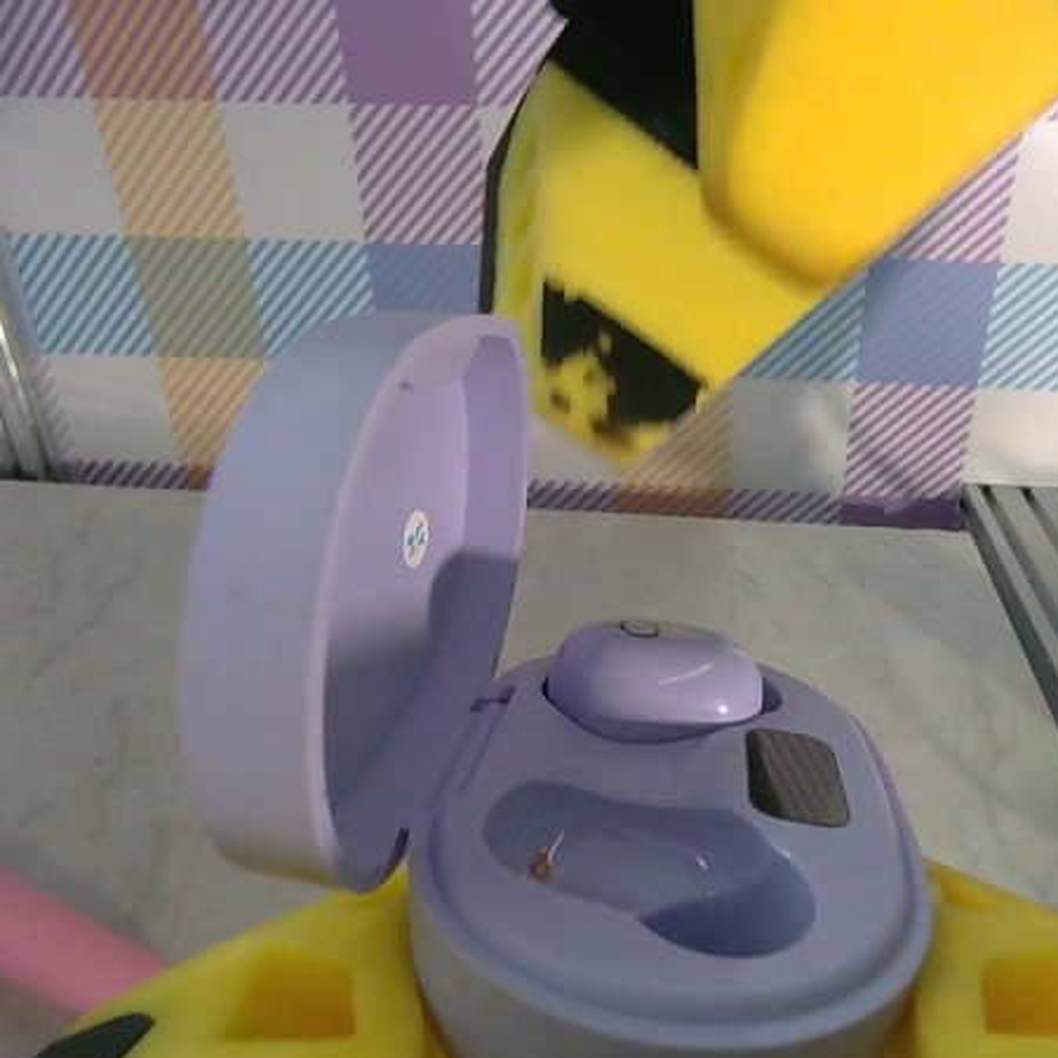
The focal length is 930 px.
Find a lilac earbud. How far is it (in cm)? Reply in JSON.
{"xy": [643, 682], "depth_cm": 8.4}
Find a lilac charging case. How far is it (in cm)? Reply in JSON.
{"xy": [711, 962], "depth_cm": 5.6}
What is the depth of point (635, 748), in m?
0.08
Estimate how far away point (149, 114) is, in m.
0.62
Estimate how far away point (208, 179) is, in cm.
63.4
